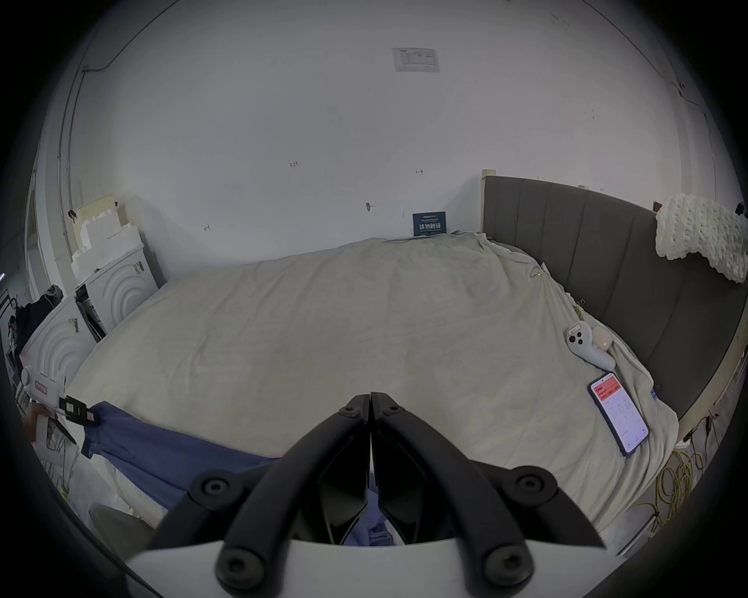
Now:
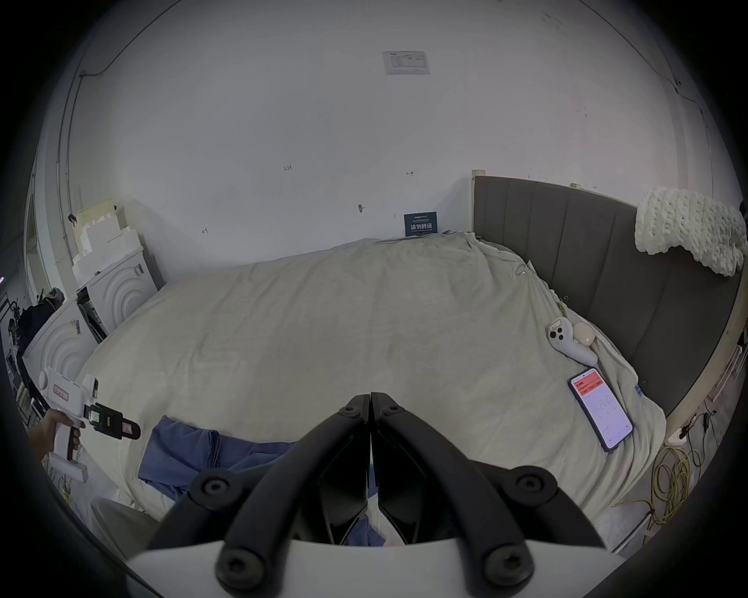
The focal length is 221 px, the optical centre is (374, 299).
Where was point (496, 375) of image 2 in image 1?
[519, 381]
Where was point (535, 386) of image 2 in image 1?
[557, 392]
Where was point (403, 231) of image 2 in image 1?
[411, 231]
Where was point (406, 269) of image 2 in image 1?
[418, 270]
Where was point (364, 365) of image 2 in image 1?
[380, 372]
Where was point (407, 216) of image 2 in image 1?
[415, 216]
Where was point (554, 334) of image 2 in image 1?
[573, 339]
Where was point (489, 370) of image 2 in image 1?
[511, 375]
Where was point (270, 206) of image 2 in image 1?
[275, 203]
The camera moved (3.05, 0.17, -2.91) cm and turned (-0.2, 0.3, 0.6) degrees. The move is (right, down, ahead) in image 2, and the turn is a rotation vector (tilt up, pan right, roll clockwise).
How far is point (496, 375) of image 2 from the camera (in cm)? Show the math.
Match in image 1: (519, 381)
Lens distortion: too large to triangulate
Depth by eye ≈ 34.6 cm
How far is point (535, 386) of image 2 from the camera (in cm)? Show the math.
Match in image 1: (557, 392)
Lens distortion: too large to triangulate
Depth by eye ≈ 30.6 cm
